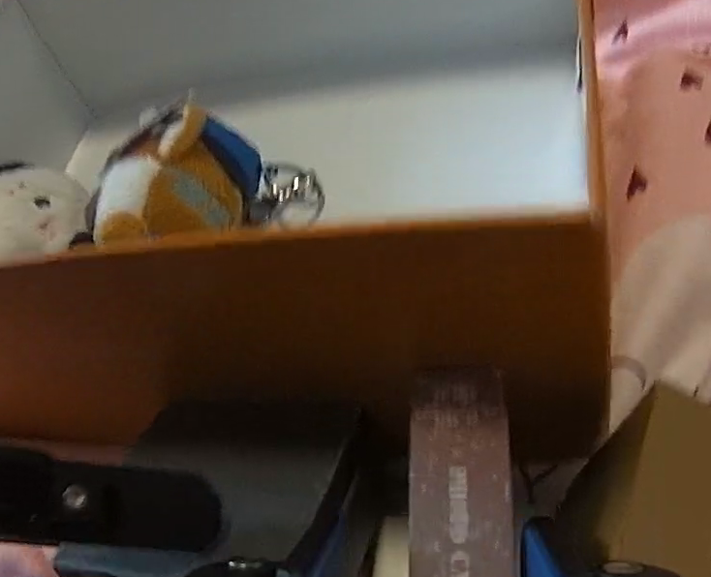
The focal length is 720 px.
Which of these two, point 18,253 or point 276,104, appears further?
point 276,104

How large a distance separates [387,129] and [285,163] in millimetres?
50

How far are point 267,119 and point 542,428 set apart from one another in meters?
0.237

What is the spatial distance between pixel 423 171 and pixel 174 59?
164 mm

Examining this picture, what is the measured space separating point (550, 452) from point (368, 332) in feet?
0.263

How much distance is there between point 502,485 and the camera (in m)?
0.128

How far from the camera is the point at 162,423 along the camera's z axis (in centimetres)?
20.6

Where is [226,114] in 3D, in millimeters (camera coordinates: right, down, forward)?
(-69, -92, 375)

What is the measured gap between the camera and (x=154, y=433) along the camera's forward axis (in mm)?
201

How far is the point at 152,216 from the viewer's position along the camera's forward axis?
0.833 ft

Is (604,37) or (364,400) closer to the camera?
(364,400)

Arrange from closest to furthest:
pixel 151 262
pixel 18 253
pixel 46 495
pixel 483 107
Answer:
1. pixel 46 495
2. pixel 151 262
3. pixel 18 253
4. pixel 483 107

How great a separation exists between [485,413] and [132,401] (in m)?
0.128

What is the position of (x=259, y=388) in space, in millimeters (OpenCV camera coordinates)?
(-25, 26, 187)

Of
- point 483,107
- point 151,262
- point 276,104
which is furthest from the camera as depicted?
point 276,104

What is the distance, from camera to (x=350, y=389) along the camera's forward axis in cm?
17.6

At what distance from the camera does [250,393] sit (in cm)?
19.4

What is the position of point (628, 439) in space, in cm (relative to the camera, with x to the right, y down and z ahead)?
(6.5, 3.5, 16.2)

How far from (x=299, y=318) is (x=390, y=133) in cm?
18.6

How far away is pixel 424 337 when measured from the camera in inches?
6.11

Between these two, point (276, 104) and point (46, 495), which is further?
point (276, 104)

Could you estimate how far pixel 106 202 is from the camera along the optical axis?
262 millimetres

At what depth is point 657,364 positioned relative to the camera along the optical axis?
0.718 feet
